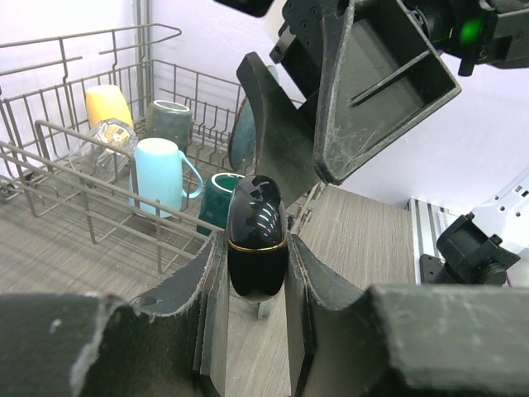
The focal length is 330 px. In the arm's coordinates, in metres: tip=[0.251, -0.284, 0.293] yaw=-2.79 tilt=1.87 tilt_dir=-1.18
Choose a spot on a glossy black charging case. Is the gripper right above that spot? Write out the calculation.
Glossy black charging case: at (258, 236)
Where the gripper would land: below the image
Gap right in the image ~ -0.003 m
Gap up in the image ~ -0.030 m, ignoring height (the point only appears above the landing spot because of the viewpoint)
Image right, in the arm's axes = (cos(yaw), sin(yaw)) = (cos(-2.79), sin(-2.79)) = (-0.939, -0.344)
Image up, in the arm's axes = (-sin(yaw), cos(yaw)) = (0.344, -0.939)
Move = gap right * image right + gap up * image up = -0.003 * (-0.939, -0.344) + (-0.030) * (0.344, -0.939) = (-0.008, 0.029) m
New position = tip + move = (0.251, -0.284) + (-0.008, 0.029) = (0.243, -0.255) m
Distance to move = sqrt((-0.008)**2 + 0.029**2) = 0.030 m
Lined up (within 0.02 m)? 0.030 >= 0.02, so no
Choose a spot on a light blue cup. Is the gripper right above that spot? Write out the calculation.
Light blue cup: at (159, 169)
Where the gripper would land: below the image
Gap right in the image ~ -0.130 m
Gap up in the image ~ 0.303 m
Image right, in the arm's axes = (cos(yaw), sin(yaw)) = (cos(-2.79), sin(-2.79)) = (-0.939, -0.344)
Image up, in the arm's axes = (-sin(yaw), cos(yaw)) = (0.344, -0.939)
Move = gap right * image right + gap up * image up = -0.130 * (-0.939, -0.344) + 0.303 * (0.344, -0.939) = (0.226, -0.240) m
New position = tip + move = (0.251, -0.284) + (0.226, -0.240) = (0.477, -0.524) m
Distance to move = sqrt(0.226**2 + (-0.240)**2) = 0.330 m
Lined up (within 0.02 m)? 0.330 >= 0.02, so no
